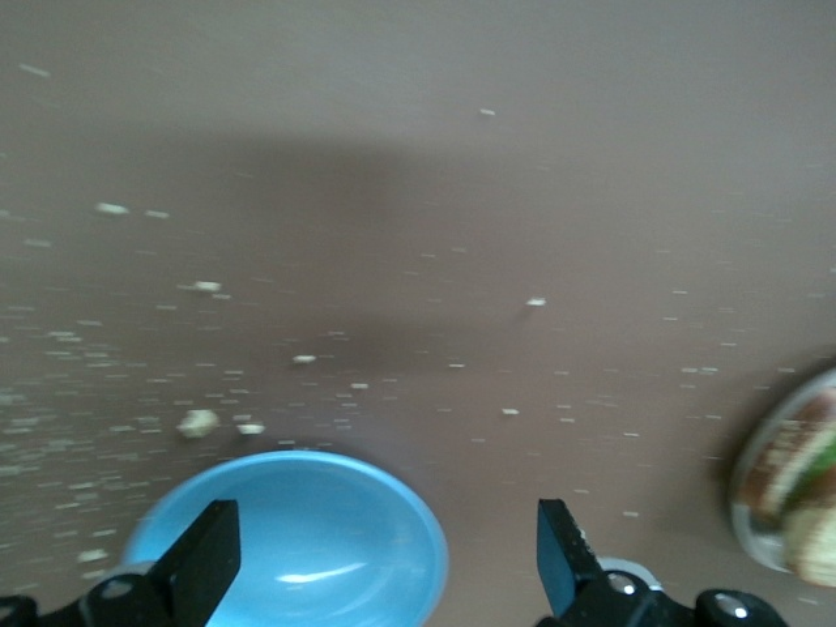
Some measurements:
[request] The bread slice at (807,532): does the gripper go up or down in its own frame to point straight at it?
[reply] Move the gripper down.
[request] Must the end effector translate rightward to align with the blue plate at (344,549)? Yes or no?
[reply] no
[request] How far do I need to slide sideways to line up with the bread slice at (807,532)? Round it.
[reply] I'd say 26 centimeters to the right.
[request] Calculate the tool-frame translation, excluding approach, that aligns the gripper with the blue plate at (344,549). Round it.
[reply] It's 4 centimeters to the left and 11 centimeters down.
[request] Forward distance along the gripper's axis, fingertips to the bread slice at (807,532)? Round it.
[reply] Still 15 centimeters.
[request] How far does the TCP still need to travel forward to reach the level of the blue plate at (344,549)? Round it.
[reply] About 18 centimeters.
